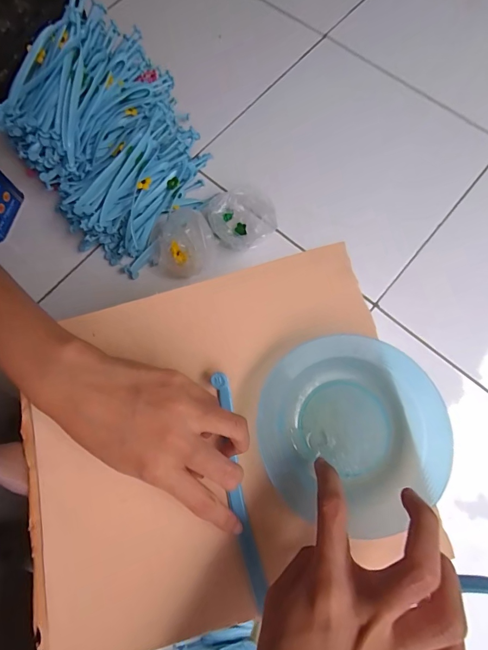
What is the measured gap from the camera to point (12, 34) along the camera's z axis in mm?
520

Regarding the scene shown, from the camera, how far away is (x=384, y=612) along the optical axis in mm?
186

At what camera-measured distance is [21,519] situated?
1.541ft

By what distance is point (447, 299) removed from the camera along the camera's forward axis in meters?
0.727

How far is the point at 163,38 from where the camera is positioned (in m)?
0.768

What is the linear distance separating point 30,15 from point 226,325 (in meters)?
0.622

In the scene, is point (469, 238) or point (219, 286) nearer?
point (219, 286)

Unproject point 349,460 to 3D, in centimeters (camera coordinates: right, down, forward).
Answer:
(7.6, 9.8, 27.3)

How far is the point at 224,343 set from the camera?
0.294 m

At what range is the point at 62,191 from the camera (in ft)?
1.664

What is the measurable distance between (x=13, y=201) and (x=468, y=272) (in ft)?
2.680

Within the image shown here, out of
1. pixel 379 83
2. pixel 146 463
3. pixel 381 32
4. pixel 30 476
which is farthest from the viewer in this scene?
pixel 381 32

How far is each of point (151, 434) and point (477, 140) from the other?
722mm

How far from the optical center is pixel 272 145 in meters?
0.691

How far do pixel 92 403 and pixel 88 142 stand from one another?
0.472 meters

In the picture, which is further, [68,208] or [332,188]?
[332,188]

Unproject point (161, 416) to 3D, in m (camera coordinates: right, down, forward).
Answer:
(-0.051, 0.056, 0.222)

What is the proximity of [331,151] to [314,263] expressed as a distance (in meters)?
0.497

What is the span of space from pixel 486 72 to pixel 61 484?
1.132m

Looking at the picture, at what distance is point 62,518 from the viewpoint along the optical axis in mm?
259

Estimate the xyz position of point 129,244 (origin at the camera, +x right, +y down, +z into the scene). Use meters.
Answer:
(-0.178, -0.126, 0.540)

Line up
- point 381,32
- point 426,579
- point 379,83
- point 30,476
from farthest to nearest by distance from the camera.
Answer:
1. point 381,32
2. point 379,83
3. point 30,476
4. point 426,579

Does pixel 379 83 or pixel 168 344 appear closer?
pixel 168 344
